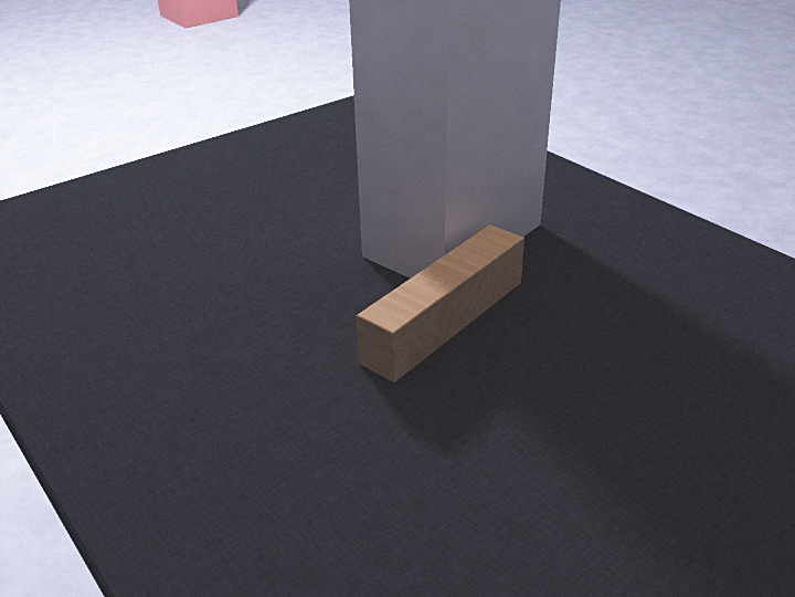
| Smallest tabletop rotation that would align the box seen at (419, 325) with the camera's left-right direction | 50 degrees |
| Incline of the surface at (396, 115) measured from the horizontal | 90 degrees |
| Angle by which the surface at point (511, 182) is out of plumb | 0 degrees |
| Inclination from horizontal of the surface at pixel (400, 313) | 0 degrees |
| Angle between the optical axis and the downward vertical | 55 degrees |
